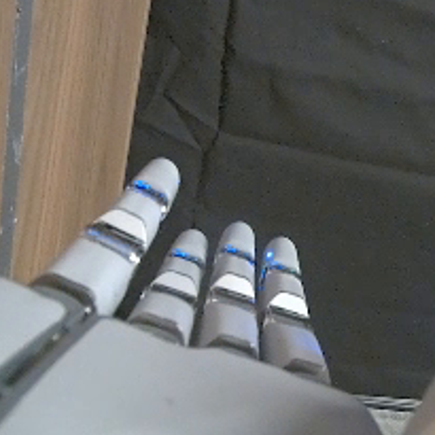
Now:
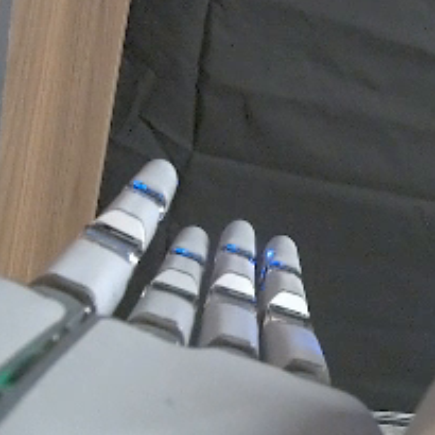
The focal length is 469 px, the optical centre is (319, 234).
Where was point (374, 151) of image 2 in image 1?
[405, 130]
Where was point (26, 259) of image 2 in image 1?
[55, 236]
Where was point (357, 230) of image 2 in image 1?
[386, 212]
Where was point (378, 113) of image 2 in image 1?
[410, 90]
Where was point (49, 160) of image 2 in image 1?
[76, 135]
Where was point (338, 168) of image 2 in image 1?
[367, 148]
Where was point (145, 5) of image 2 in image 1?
out of view
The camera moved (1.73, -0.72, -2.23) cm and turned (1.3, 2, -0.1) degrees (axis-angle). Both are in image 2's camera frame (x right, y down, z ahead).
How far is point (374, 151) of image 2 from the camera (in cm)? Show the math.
Same point in image 1: (405, 130)
Lens distortion: small, but non-square pixels can throw off triangulation
Depth ≈ 72.0 cm
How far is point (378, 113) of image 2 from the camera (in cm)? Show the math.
Same point in image 1: (410, 90)
Lens distortion: small, but non-square pixels can throw off triangulation
Depth ≈ 70.5 cm
